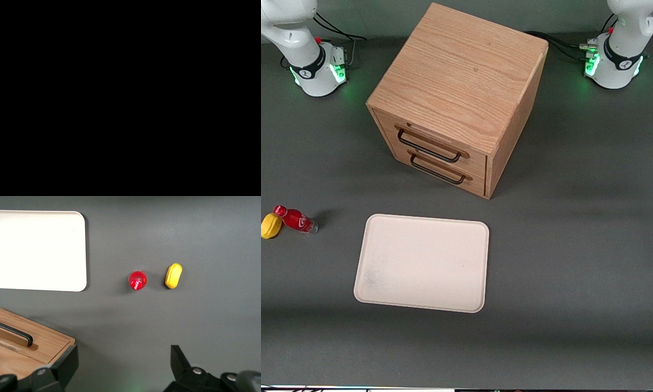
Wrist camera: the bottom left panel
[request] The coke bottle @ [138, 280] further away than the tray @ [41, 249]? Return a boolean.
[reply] false
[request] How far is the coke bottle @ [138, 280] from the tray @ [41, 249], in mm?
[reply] 392 mm
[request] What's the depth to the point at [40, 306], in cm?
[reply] 58.8 cm
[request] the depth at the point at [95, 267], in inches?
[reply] 21.6 in
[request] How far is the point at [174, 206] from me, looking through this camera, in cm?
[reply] 49.8 cm
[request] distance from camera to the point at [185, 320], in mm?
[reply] 570 mm
